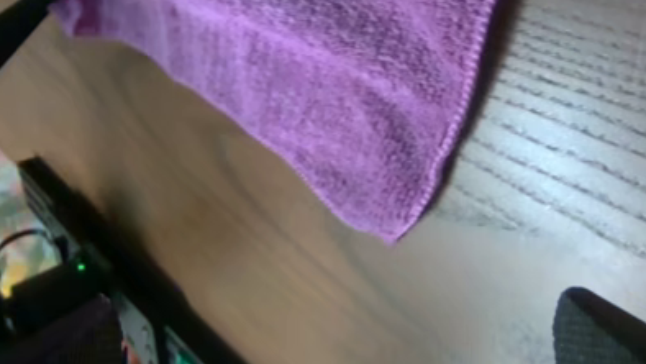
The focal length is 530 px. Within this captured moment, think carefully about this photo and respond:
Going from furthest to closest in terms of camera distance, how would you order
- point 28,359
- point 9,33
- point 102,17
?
point 102,17 → point 9,33 → point 28,359

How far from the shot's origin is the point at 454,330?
218 mm

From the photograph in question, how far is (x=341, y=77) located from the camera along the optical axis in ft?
0.688

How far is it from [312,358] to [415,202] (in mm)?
144

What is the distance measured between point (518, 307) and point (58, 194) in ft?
1.564

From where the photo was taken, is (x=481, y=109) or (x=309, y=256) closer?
(x=481, y=109)

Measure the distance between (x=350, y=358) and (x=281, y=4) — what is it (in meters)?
0.178

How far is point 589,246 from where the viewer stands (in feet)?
0.535

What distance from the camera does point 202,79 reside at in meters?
0.283

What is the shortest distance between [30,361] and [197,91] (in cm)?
23.2

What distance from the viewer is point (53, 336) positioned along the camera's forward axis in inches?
3.19

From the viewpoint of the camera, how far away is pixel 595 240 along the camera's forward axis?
16.0cm

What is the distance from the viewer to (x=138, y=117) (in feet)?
1.173

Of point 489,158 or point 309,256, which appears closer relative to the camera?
point 489,158

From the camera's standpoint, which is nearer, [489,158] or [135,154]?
[489,158]

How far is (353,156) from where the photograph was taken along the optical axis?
8.66 inches

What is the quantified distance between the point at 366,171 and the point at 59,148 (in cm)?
40.0

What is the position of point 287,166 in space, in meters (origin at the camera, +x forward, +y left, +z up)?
(0.258, 0.017, 0.008)

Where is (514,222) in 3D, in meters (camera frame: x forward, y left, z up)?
(0.179, -0.064, -0.013)

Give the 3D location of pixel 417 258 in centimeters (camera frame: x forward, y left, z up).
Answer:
(21.8, -3.8, -3.0)

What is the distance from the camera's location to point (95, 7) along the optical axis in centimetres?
32.7

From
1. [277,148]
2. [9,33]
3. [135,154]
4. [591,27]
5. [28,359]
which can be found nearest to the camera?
[28,359]

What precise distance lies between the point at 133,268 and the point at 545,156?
38.0cm
